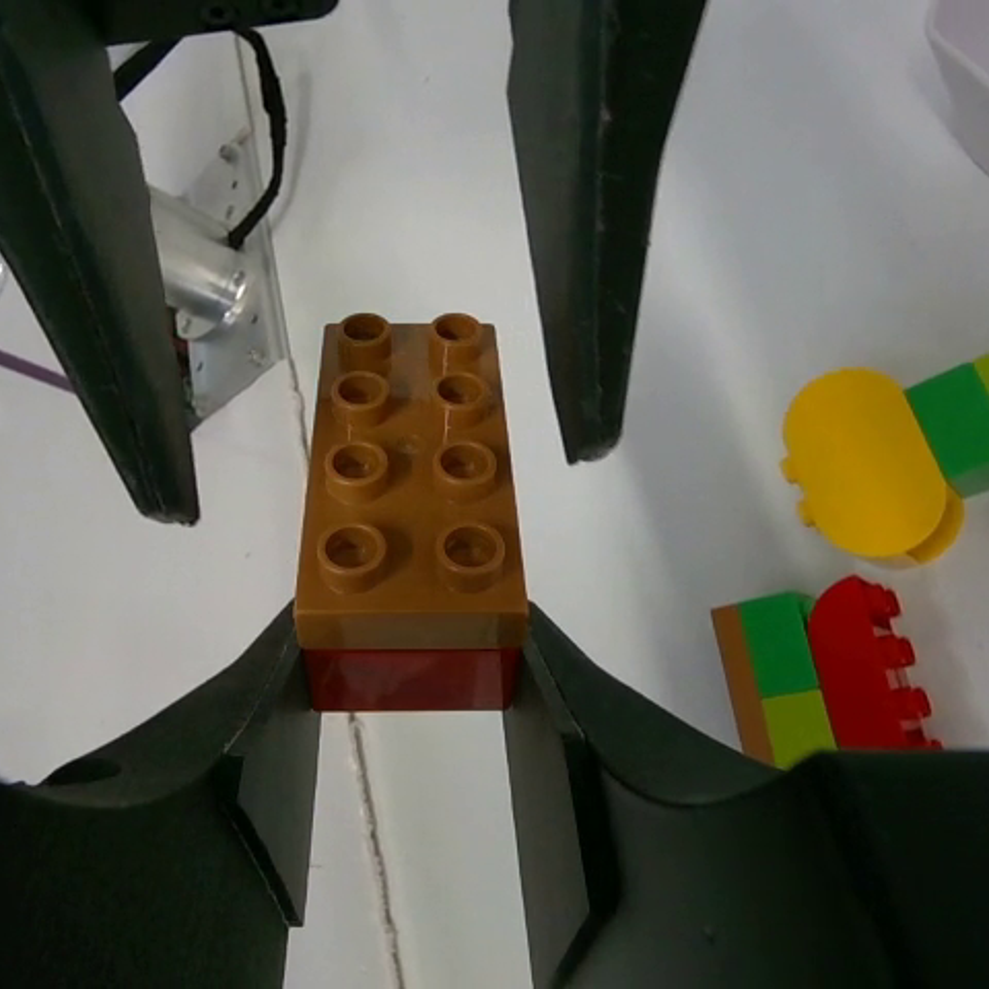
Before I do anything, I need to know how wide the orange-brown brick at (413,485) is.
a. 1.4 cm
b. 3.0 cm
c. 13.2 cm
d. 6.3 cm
b

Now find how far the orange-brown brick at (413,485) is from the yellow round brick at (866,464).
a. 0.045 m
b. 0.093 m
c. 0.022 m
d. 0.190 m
d

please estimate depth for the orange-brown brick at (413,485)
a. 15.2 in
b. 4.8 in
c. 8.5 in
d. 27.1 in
b

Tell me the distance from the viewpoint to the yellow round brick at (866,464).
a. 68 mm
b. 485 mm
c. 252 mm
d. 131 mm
c

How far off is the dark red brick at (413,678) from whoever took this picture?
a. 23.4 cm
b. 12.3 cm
b

